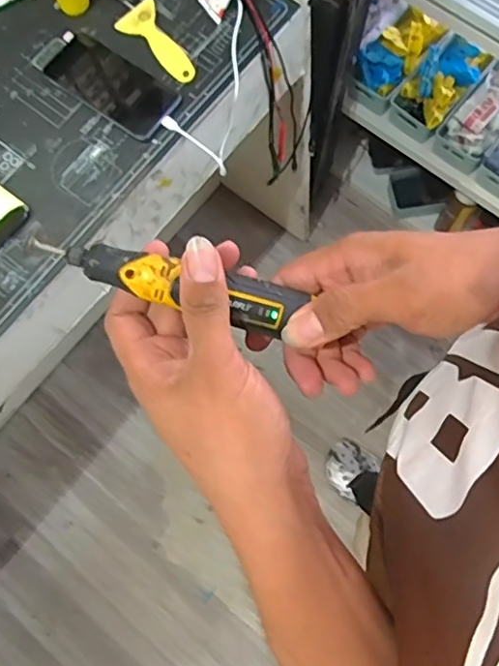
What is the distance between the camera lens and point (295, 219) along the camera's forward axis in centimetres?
132.9

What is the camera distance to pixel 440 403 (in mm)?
343

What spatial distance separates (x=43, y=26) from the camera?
0.69 meters

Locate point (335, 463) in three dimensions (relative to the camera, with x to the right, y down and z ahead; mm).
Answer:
(189, 284, 1287)

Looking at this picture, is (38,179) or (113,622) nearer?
(38,179)

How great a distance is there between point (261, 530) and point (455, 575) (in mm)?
89

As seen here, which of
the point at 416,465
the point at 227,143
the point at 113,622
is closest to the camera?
the point at 416,465

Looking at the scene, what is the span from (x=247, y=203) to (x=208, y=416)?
3.947 ft

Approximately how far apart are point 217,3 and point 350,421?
93.4 centimetres

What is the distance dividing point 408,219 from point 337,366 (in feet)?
3.76

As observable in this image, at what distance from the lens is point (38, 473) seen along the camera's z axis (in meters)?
1.37

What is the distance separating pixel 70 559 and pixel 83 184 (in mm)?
966

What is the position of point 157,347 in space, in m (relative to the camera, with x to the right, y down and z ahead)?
(-0.049, 0.007, 0.314)

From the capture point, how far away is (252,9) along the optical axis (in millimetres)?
622

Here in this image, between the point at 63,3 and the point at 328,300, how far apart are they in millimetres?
588

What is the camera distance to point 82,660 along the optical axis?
4.274ft

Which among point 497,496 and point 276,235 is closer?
point 497,496

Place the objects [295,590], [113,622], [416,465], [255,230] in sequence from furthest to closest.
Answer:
[255,230] → [113,622] → [416,465] → [295,590]

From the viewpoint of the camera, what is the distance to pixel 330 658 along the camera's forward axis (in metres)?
0.28

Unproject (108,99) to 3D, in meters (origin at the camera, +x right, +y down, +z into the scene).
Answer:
(-0.253, -0.423, 1.046)

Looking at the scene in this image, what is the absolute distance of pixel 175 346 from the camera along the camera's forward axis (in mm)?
320

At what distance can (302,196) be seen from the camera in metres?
1.19
